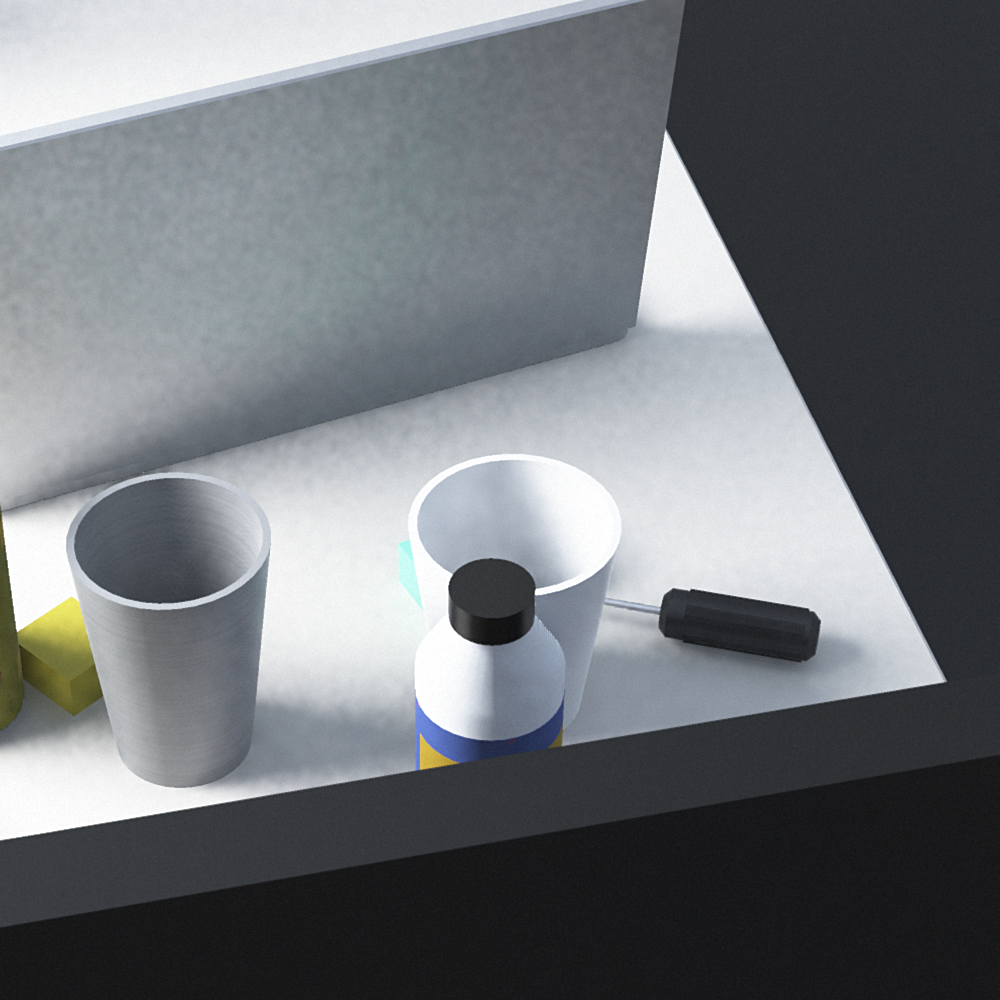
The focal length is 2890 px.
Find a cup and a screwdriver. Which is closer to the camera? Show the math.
Cup: at (181, 650), depth ≈ 101.6 cm
Screwdriver: at (734, 623), depth ≈ 111.9 cm
Depths: 101.6 < 111.9
Closer to the camera: cup
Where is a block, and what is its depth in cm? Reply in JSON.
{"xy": [60, 657], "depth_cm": 109.8}
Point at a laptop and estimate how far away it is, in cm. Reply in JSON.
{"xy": [324, 239], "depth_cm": 115.0}
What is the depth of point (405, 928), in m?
0.521
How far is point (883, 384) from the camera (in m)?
2.607
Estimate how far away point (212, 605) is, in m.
1.005
